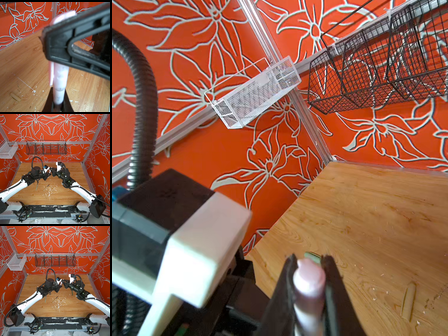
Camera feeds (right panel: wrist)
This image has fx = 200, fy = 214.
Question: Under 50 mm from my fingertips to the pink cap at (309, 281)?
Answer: Yes

